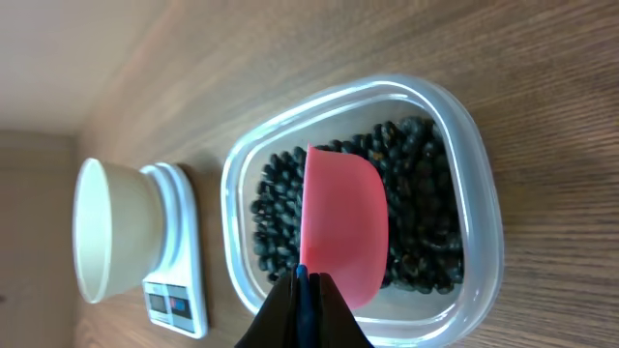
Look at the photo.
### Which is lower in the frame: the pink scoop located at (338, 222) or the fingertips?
In the frame, the fingertips appear lower than the pink scoop located at (338, 222).

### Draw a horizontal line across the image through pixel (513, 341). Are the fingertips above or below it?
The fingertips appear above pixel (513, 341) in the image.

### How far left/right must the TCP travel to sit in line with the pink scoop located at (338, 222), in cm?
Maybe 1.2 cm to the right.

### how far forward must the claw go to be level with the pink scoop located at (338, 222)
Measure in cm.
Looks like 3.1 cm.

